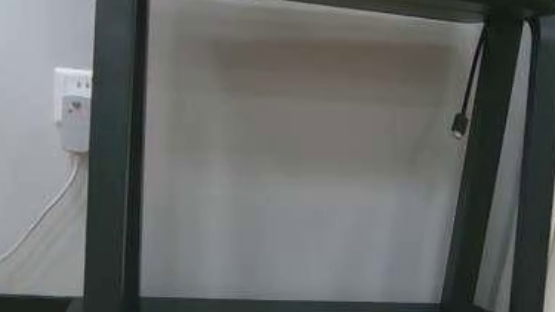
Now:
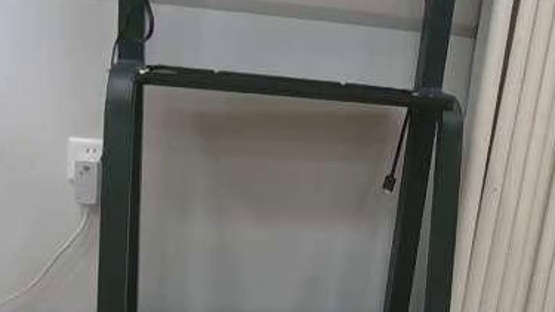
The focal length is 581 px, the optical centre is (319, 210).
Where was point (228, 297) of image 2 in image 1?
[251, 273]
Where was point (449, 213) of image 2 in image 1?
[547, 155]
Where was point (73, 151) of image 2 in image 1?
[60, 85]
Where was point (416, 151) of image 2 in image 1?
[492, 86]
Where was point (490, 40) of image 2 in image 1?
out of view
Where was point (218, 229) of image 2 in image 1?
[240, 188]
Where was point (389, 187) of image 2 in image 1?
[460, 128]
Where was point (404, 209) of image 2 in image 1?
[474, 160]
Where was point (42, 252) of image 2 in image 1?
[22, 213]
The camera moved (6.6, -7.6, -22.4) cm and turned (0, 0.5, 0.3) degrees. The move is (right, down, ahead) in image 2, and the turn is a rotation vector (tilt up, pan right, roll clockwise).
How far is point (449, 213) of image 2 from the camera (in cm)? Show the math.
Same point in image 1: (547, 155)
Lens distortion: small
Without the rotation = (547, 155) rotated by (0, -0.5, -0.3) degrees = (541, 154)
Shift in x = 541 - 449 = 92 px
Pixels from centre = 541 - 319 = 222 px
Depth = (focal length × move right - pixels from centre × move ahead) / shift = (581 × 6.6 - 222 × (-22.4)) / 92 = (3834.6 - (-4972.8)) / 92 = 8807.4 / 92 = 95.7 cm
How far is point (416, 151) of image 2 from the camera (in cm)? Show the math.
Same point in image 1: (492, 86)
Lens distortion: small
Without the rotation = (492, 86) rotated by (0, -0.5, -0.3) degrees = (486, 85)
Shift in x = 486 - 416 = 70 px
Pixels from centre = 486 - 319 = 167 px
Depth = (focal length × move right - pixels from centre × move ahead) / shift = (581 × 6.6 - 167 × (-22.4)) / 70 = (3834.6 - (-3740.8)) / 70 = 7575.4 / 70 = 108.2 cm
